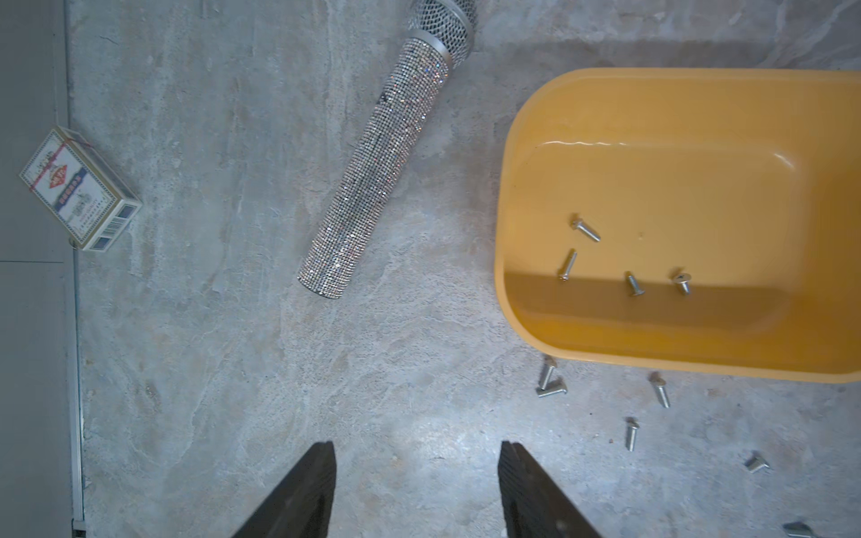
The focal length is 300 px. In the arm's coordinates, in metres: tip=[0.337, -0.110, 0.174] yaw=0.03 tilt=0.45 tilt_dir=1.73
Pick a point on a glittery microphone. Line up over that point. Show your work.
Glittery microphone: pixel (377, 171)
Where the gripper would land: (431, 338)
Error right in the image ≈ -0.037 m
Error up in the image ≈ 0.120 m
Image right, in the arm's axes = (cos(yaw), sin(yaw)) = (cos(0.03), sin(0.03)) = (1.000, 0.030)
Image up, in the arm's axes = (-sin(yaw), cos(yaw)) = (-0.030, 1.000)
Move = error right × image right + error up × image up = -0.037 × (1.000, 0.030) + 0.120 × (-0.030, 1.000) = (-0.041, 0.119) m
Target = tip + move = (0.337, -0.110) + (-0.041, 0.119) = (0.296, 0.009) m
Length of the move = √((-0.041)² + 0.119²) = 0.126 m
Lined up to begin with (within 0.02 m)? 0.126 ≥ 0.02, so no
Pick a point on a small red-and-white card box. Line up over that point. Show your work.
Small red-and-white card box: pixel (79, 191)
Where the gripper would land: (431, 338)
Error right in the image ≈ -0.301 m
Error up in the image ≈ 0.121 m
Image right, in the arm's axes = (cos(yaw), sin(yaw)) = (cos(0.03), sin(0.03)) = (1.000, 0.030)
Image up, in the arm's axes = (-sin(yaw), cos(yaw)) = (-0.030, 1.000)
Move = error right × image right + error up × image up = -0.301 × (1.000, 0.030) + 0.121 × (-0.030, 1.000) = (-0.305, 0.112) m
Target = tip + move = (0.337, -0.110) + (-0.305, 0.112) = (0.032, 0.002) m
Length of the move = √((-0.305)² + 0.112²) = 0.325 m
Lined up to begin with (within 0.02 m)? 0.325 ≥ 0.02, so no
